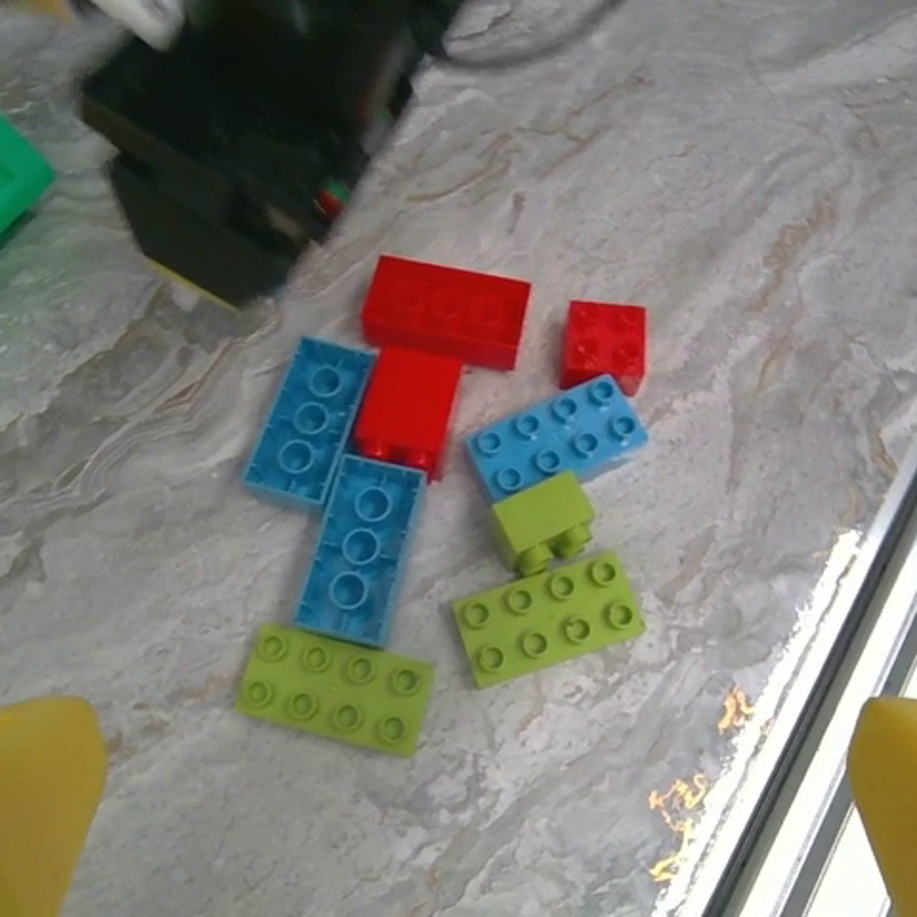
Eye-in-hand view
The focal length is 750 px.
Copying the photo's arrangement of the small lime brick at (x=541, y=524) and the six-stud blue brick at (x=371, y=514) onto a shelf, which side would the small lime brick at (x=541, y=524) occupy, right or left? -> right
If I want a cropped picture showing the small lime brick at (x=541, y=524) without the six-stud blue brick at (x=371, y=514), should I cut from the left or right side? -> left
